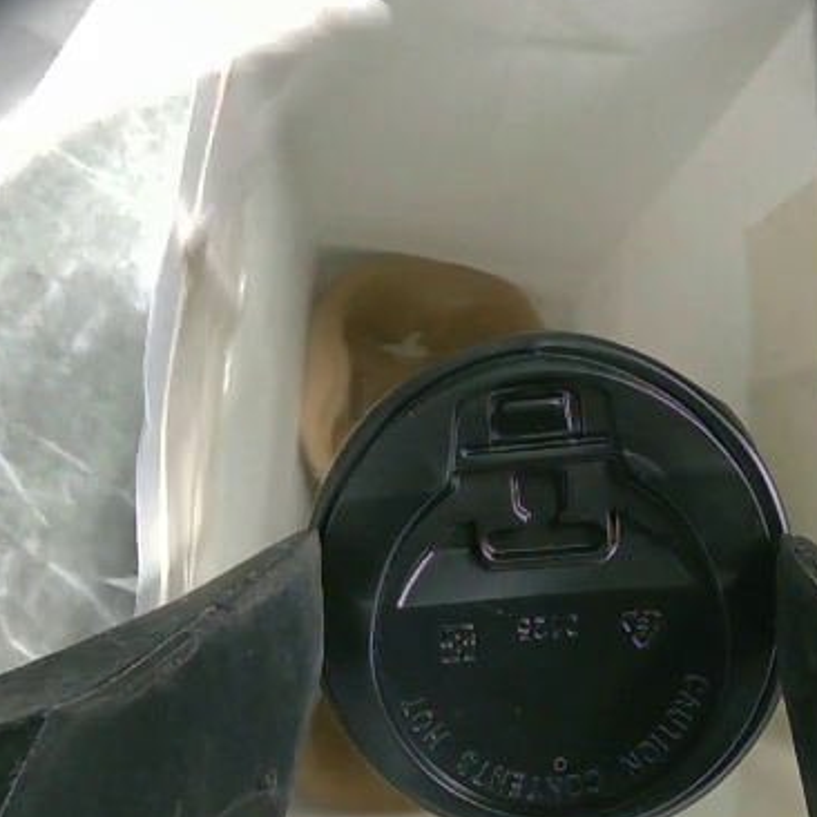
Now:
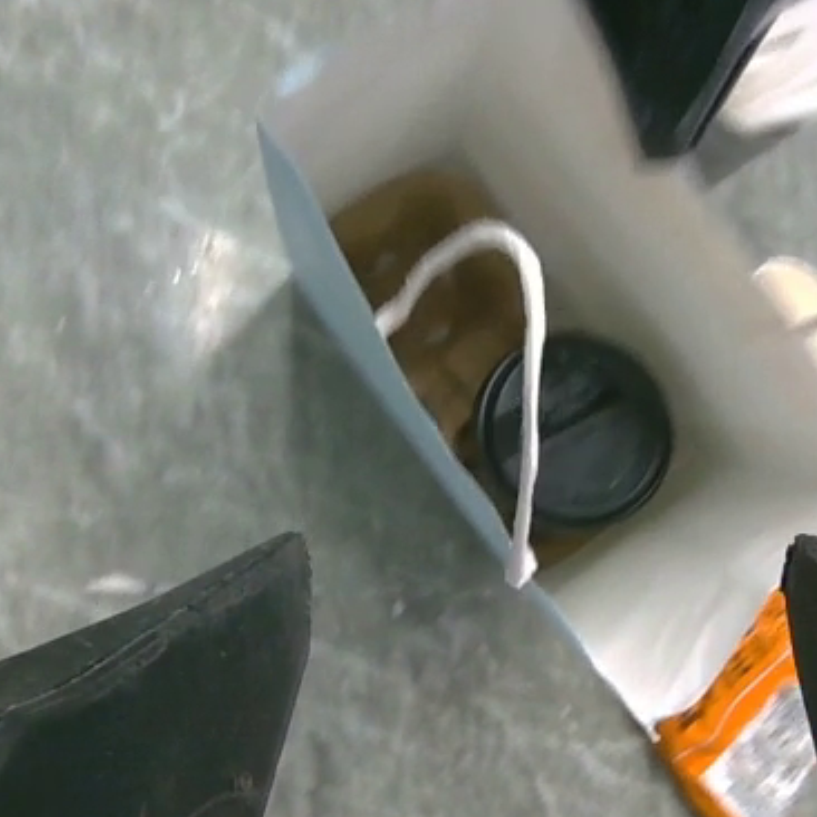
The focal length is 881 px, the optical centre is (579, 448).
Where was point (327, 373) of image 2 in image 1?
hidden
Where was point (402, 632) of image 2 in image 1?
hidden
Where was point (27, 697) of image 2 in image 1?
on the gripper
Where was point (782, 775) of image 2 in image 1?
out of view
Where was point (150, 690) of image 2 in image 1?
on the gripper
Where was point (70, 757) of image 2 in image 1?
on the gripper
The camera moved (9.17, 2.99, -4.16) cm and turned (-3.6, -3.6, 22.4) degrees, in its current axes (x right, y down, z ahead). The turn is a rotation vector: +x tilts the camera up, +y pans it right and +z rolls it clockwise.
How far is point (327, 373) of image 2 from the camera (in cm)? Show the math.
Same point in image 1: hidden, so can't triangulate
Estimated depth: about 48.4 cm
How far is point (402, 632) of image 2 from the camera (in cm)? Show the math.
Same point in image 1: hidden, so can't triangulate
Estimated depth: about 47.9 cm
